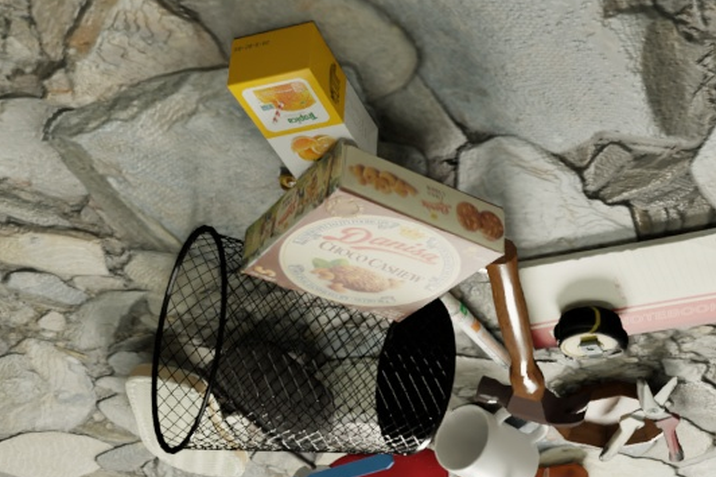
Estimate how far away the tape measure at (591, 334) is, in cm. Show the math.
Opposite edges: (553, 334), (628, 334)
Actual size across the line of sight ≈ 6.7 cm
Size in the image = 628 − 553 = 75 px
Focal length ≈ 1230 px
Depth = focal length × actual size / size in the image = 1230 × 6.7 / 75 = 109.9 cm
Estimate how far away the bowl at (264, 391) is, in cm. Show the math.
Opposite edges: (216, 361), (330, 421)
Actual size across the line of sight ≈ 12.1 cm
Size in the image = √((330 − 216)² + (421 − 361)²) = 129 px
Depth = focal length × actual size / size in the image = 1230 × 12.1 / 129 = 115.4 cm
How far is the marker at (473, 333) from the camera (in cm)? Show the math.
Opposite edges: (442, 295), (507, 367)
Actual size across the line of sight ≈ 9.0 cm
Size in the image = √((507 − 442)² + (367 − 295)²) = 97 px
Depth = focal length × actual size / size in the image = 1230 × 9.0 / 97 = 114.1 cm
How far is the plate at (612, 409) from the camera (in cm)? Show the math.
Opposite edges: (559, 433), (654, 422)
Actual size across the line of sight ≈ 10.1 cm
Size in the image = √((654 − 559)² + (433 − 422)²) = 96 px
Depth = focal length × actual size / size in the image = 1230 × 10.1 / 96 = 129.4 cm
